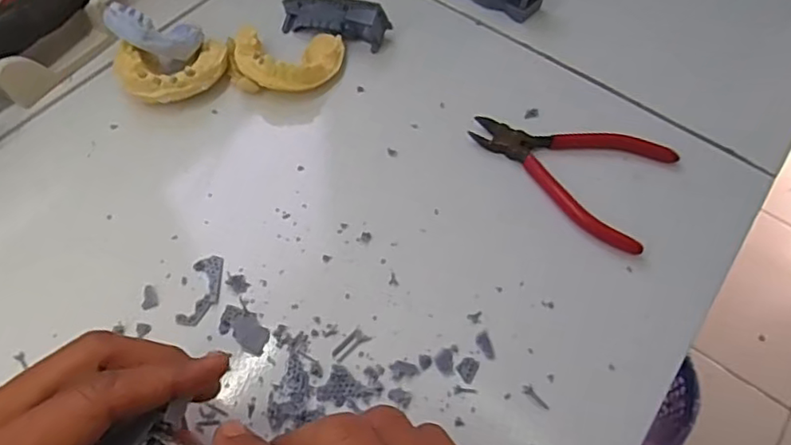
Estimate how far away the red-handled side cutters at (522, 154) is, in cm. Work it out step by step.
Edges: (474, 118), (641, 254)
Actual size: about 13.7 cm
Size in pixels = sqrt((641 - 474)^2 + (254 - 118)^2) = 215 px
Focal length: about 610 px
Distance = focal length * actual size / size in pixels = 610 * 13.7 / 215 = 38.9 cm
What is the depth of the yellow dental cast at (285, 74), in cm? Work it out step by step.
Edges: (230, 54), (342, 65)
Actual size: about 7.7 cm
Size in pixels = sqrt((342 - 230)^2 + (65 - 54)^2) = 113 px
Distance = focal length * actual size / size in pixels = 610 * 7.7 / 113 = 41.6 cm
